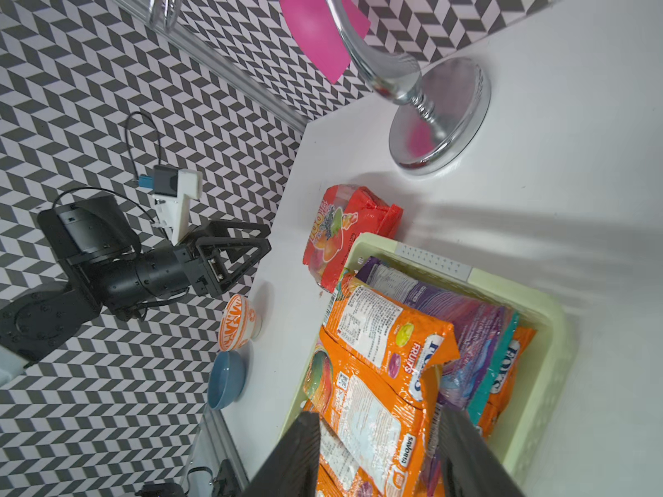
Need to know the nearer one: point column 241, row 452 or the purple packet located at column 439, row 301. That would be the purple packet located at column 439, row 301.
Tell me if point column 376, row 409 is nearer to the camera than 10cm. no
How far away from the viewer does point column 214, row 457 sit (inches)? It's 23.4in away.
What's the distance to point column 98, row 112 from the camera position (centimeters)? Its depth is about 56.3cm.
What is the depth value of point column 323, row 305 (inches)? 17.3in from the camera.
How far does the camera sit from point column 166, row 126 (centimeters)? That's 62.3cm.
